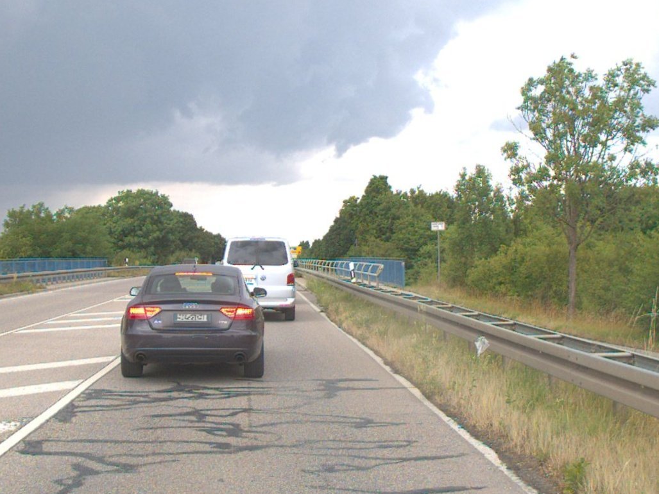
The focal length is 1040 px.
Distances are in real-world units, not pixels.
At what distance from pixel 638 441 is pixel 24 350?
11698mm

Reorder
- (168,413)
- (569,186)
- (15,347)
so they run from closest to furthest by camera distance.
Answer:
(168,413) < (15,347) < (569,186)

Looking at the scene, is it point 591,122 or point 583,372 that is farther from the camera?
point 591,122

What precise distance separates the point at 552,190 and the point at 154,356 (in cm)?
1548

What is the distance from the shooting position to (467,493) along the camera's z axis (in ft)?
22.2

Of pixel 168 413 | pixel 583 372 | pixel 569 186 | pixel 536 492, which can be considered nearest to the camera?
pixel 536 492

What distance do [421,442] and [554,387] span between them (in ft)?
6.08

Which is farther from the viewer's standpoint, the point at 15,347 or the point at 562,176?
the point at 562,176

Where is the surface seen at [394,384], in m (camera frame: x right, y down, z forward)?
(0.80, 1.61, 12.71)

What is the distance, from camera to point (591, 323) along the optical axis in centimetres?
2356

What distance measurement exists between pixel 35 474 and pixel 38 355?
30.1 ft

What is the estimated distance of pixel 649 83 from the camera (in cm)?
2521

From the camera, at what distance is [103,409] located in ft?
34.2

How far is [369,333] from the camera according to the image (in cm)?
1904

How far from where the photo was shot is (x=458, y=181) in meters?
41.0

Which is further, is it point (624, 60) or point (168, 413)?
point (624, 60)

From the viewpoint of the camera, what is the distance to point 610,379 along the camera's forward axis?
8221 millimetres

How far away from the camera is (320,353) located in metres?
16.7

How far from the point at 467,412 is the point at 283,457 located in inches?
110

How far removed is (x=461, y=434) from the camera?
360 inches

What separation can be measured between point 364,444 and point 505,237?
32027 mm

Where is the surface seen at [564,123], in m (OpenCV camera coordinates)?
(5.99, -3.01, 26.80)

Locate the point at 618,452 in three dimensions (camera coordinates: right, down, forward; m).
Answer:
(2.00, 1.36, 7.26)
